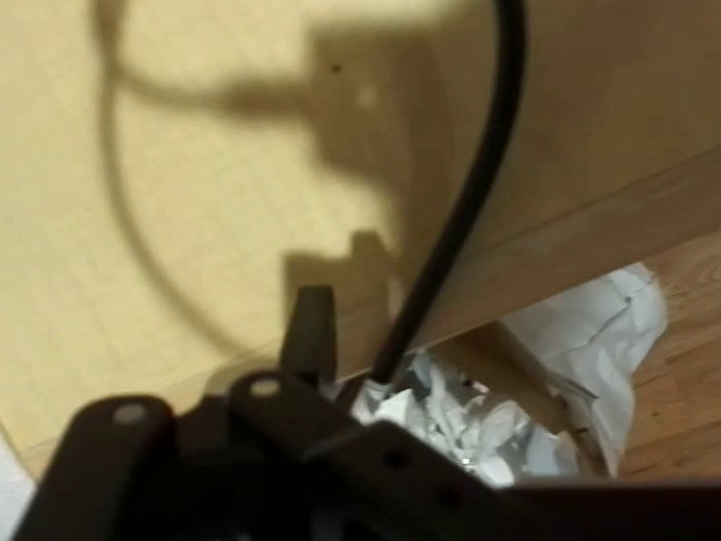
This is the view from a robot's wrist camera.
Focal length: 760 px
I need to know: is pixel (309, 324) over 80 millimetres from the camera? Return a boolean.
True

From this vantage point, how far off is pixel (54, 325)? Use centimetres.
28.3

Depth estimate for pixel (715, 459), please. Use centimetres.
108.8

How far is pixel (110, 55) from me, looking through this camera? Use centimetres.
24.8

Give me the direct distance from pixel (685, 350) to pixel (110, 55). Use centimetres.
97.8

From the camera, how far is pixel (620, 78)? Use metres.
0.205

